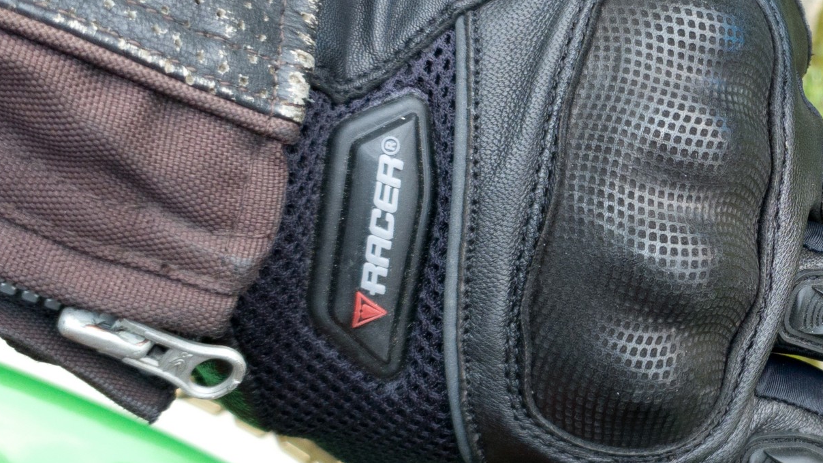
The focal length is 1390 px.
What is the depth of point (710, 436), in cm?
27.2
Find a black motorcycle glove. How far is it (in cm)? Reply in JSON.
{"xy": [594, 232], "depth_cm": 24.8}
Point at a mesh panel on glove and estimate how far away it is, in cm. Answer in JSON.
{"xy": [655, 212], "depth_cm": 24.9}
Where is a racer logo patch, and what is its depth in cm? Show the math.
Location: (374, 232)
Edges: (360, 363), (387, 103)
Span in the image = √((387 - 360)² + (363 - 103)²) = 261 px
Real span ≈ 4.7 cm
Depth = focal length · real span / span in the image = 1390 · 4.7 / 261 = 25.0 cm
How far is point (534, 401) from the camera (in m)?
0.257
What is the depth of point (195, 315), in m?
0.232
